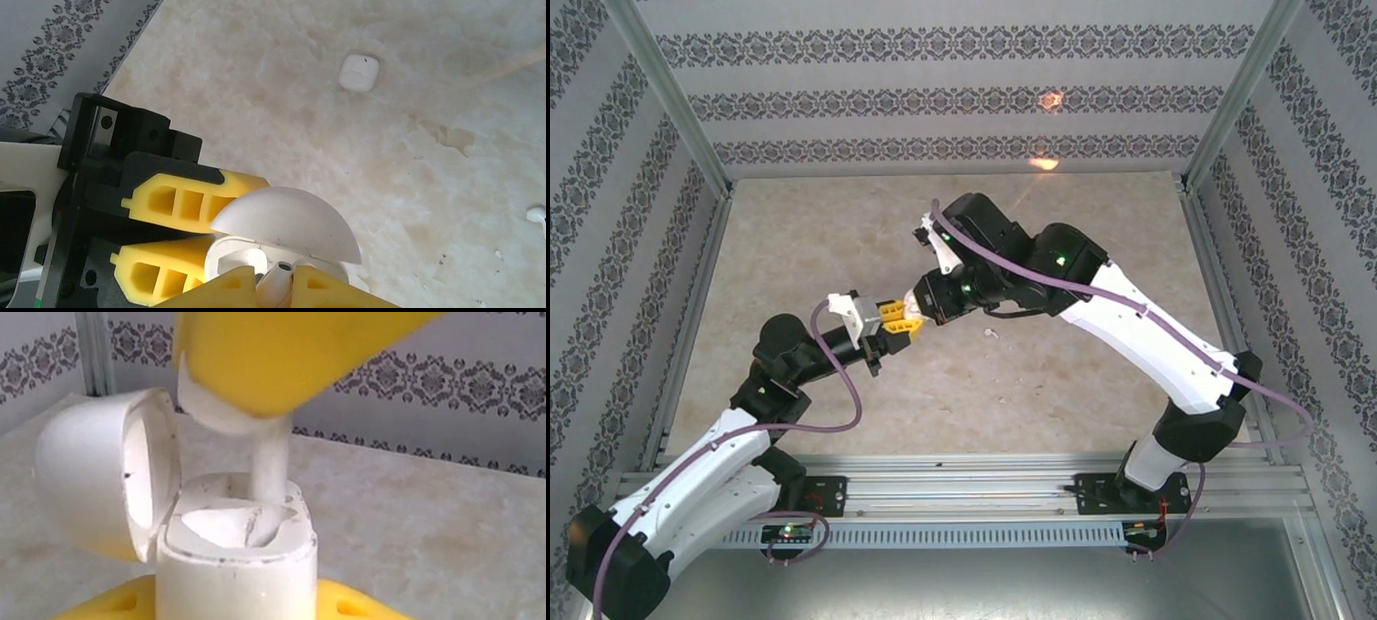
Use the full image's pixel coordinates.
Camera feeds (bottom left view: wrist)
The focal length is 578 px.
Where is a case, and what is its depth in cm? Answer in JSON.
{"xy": [233, 613], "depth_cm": 6.6}
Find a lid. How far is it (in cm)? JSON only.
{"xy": [100, 473], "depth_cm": 7.1}
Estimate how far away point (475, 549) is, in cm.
55.2
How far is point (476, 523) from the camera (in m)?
0.586
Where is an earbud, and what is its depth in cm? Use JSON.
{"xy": [267, 466], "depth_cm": 8.0}
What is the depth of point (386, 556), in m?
0.547
